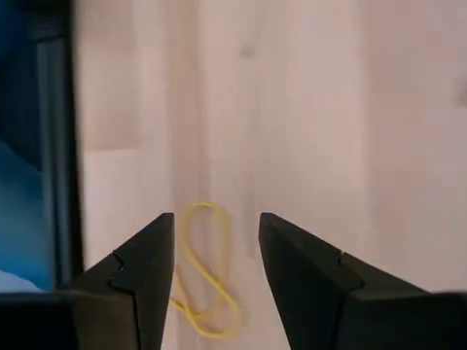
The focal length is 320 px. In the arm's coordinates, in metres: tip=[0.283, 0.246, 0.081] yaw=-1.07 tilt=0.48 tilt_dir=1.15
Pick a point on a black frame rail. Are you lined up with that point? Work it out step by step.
Black frame rail: pixel (57, 146)
Spot straight below the gripper: (252, 206)
Offset right in the picture ≈ -0.139 m
Offset up in the picture ≈ 0.041 m
Picture right, in the arm's axes = (cos(yaw), sin(yaw)) = (cos(-1.07), sin(-1.07)) = (0.480, -0.877)
Picture up, in the arm's axes = (-sin(yaw), cos(yaw)) = (0.877, 0.480)
Move = offset right × picture right + offset up × picture up = -0.139 × (0.480, -0.877) + 0.041 × (0.877, 0.480) = (-0.031, 0.142) m
Goal = tip + move = (0.283, 0.246) + (-0.031, 0.142) = (0.252, 0.388) m
Length of the move = √((-0.031)² + 0.142²) = 0.145 m
Lined up (within 0.02 m)? 0.145 ≥ 0.02, so no
